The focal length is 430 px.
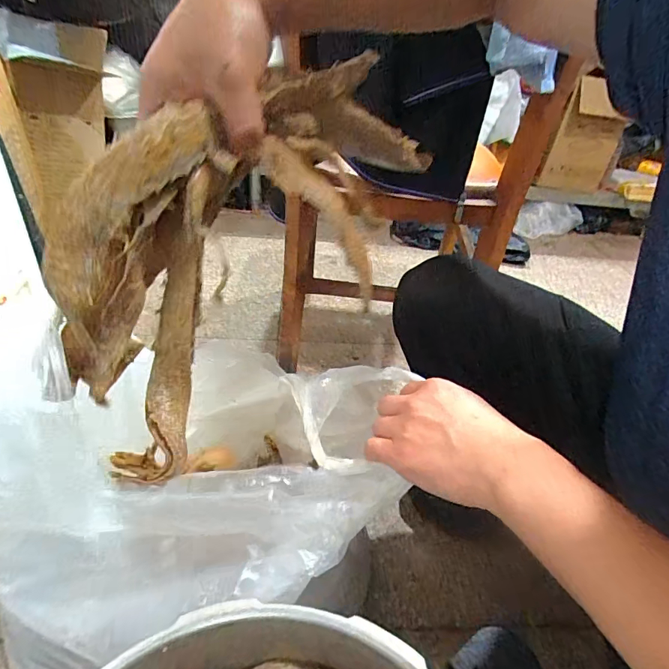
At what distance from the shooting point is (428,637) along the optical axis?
529 mm

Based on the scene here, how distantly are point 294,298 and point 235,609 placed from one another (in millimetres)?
533

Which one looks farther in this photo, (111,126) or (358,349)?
(111,126)

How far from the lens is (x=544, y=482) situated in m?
0.246

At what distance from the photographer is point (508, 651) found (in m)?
0.335

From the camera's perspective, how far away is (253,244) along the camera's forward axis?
4.649 ft

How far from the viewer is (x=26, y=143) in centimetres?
107.3

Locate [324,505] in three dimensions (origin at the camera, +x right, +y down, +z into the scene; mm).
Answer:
(-8, 138, 346)

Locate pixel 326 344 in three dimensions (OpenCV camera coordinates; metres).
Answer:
(-0.019, 0.024, 1.029)

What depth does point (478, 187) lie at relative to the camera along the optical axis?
28.31 inches

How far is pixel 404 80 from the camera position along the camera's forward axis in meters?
0.557

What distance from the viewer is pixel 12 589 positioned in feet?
1.373

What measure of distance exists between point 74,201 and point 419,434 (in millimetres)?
266

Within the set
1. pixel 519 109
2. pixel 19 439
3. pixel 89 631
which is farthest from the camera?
pixel 519 109

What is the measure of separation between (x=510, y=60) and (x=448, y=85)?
0.104m

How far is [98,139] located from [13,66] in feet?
0.802

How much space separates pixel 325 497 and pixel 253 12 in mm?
342

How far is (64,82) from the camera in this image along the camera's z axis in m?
1.089

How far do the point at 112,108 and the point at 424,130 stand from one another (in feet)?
3.687

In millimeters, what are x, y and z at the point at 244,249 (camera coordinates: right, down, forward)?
(-290, -273, 1378)

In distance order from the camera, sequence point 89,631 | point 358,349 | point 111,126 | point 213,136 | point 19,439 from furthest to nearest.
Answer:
point 111,126
point 358,349
point 89,631
point 19,439
point 213,136

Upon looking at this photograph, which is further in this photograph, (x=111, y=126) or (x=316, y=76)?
(x=111, y=126)

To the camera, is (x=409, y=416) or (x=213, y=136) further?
(x=409, y=416)
